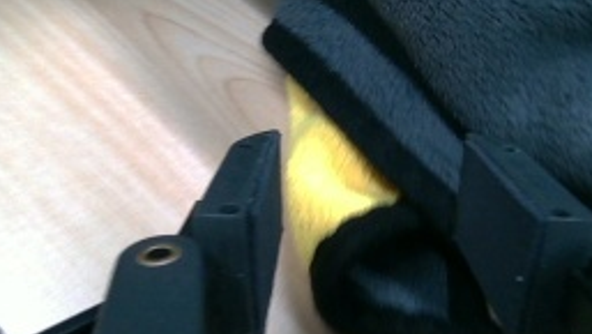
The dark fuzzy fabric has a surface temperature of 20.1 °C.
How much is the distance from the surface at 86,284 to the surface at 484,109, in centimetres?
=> 11.5cm
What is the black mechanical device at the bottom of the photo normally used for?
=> Gripping and holding objects
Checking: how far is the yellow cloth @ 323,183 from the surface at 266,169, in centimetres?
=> 5.8cm
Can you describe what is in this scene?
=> Soft, dark fabric with a fuzzy texture lies in folds on a light wood-grain surface, with some yellow fabric showing beside it. Black gripper parts frame the lower part of the view. The picture is slightly blurry.
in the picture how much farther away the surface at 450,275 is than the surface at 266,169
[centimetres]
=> 3.7cm
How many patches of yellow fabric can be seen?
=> One
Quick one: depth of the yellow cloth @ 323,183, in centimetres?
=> 14.6cm
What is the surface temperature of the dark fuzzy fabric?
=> The dark fuzzy fabric has a surface temperature of 20.1 °C.
